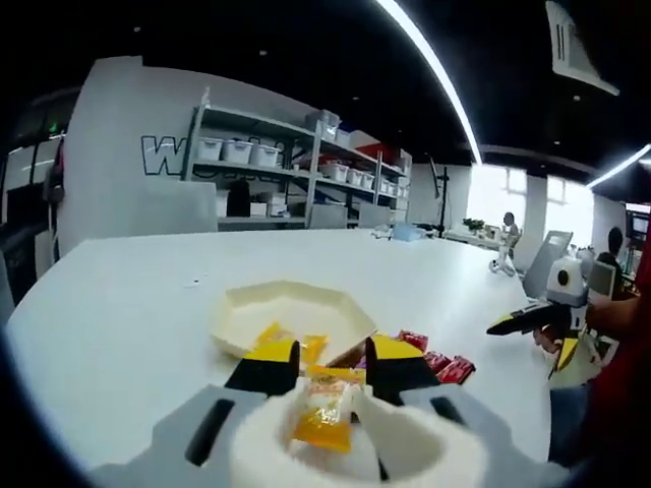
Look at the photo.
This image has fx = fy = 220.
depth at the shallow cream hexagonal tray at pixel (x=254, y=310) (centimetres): 30
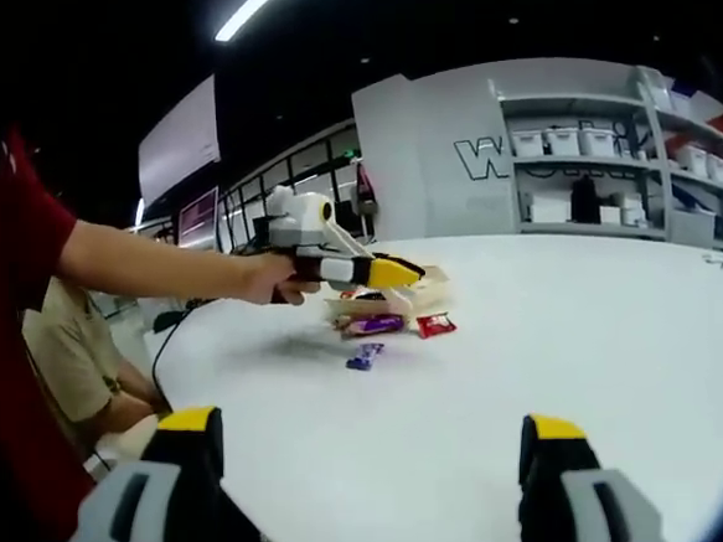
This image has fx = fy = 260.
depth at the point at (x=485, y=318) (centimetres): 31
